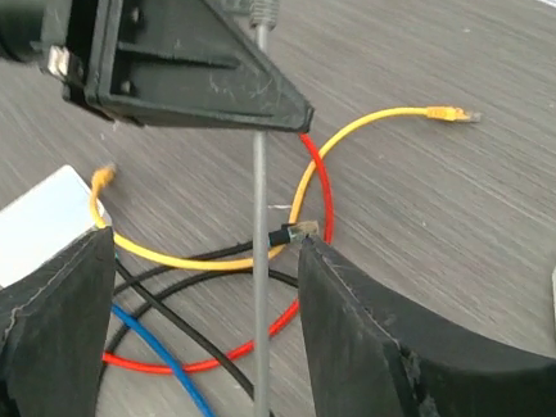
What distance separates the point at x=394, y=386 from the camera?
=> Approximately 7.1 cm
Depth to the point at x=5, y=32, please.
=> Approximately 21.6 cm
Tell me the distance between the point at x=166, y=140 and the point at x=394, y=386.
=> Approximately 46.2 cm
